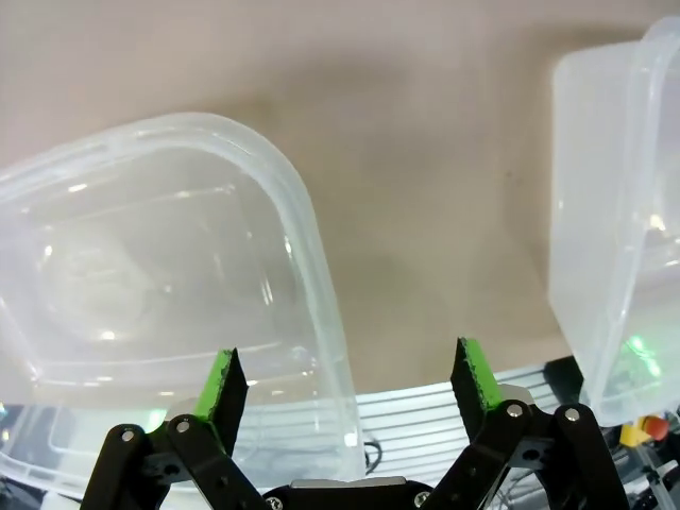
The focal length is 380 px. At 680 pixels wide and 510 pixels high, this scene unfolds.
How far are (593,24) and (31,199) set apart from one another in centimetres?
35.3

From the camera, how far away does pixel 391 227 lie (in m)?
0.208

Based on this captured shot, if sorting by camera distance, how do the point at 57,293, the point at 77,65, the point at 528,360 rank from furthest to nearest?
the point at 528,360 > the point at 57,293 > the point at 77,65

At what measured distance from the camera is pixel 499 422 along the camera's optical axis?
3.50 inches

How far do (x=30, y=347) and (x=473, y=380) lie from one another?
1.091ft

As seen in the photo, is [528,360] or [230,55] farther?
[528,360]

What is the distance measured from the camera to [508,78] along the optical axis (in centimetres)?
17.0

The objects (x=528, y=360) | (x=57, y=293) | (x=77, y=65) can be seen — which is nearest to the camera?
(x=77, y=65)

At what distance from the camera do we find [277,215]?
20.1 centimetres

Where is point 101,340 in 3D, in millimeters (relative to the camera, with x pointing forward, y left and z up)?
(238, 173, -57)

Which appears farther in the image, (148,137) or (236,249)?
(236,249)

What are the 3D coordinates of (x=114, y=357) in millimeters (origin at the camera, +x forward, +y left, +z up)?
(246, 168, -71)

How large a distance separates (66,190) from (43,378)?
0.640 ft

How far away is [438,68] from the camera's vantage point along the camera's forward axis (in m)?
0.168

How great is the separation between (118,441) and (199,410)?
0.026 meters

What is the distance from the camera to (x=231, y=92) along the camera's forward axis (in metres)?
0.170

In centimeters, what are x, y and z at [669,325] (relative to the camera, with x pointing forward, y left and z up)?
(25.8, -30.4, -5.8)

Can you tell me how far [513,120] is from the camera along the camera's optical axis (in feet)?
0.593

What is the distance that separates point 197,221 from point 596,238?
24.9cm

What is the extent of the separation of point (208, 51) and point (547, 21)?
175mm

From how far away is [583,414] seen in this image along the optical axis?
0.085m

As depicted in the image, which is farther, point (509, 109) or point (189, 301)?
point (189, 301)

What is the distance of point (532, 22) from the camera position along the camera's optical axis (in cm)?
15.5
